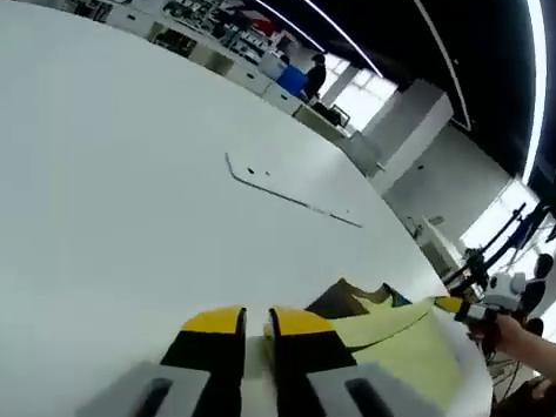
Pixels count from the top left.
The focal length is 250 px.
How far away from the viewer does the flat pale strip at pixel [290, 194] sit (inches)? 13.8
Based on this photo, what's the distance between the flat pale strip at pixel [290, 194] and the surface at [214, 170] (inches)? 4.9
Judge whether the surface at [329, 114] lies more than 200 inches away from the camera. No
